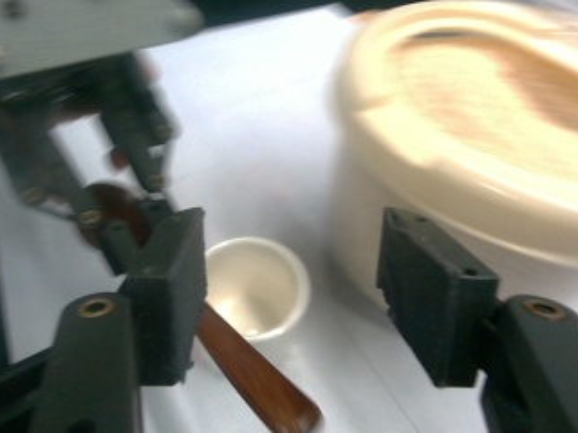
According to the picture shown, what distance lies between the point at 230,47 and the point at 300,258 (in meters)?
0.346

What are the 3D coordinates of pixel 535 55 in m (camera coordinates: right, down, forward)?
(0.151, -0.099, 0.252)

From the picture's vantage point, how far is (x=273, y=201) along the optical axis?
0.348 metres

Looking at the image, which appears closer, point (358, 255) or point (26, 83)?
point (26, 83)

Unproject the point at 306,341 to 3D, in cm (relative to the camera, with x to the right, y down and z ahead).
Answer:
(1.1, 8.4, 26.5)

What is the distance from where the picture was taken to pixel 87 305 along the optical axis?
0.222 ft

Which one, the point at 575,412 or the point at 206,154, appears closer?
the point at 575,412

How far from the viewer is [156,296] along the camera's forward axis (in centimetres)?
7.0

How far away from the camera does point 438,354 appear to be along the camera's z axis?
8.1 cm

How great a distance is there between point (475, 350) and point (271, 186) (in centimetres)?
29.1

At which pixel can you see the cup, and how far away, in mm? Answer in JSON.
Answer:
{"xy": [255, 287], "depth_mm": 255}

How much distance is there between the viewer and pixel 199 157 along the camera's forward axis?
0.378 metres

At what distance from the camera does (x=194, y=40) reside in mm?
529

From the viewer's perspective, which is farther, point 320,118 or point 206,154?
point 320,118

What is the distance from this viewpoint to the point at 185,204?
1.108ft

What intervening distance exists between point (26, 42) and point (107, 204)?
7.5 cm

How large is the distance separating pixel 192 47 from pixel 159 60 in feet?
0.168

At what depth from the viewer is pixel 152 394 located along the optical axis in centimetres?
23.3
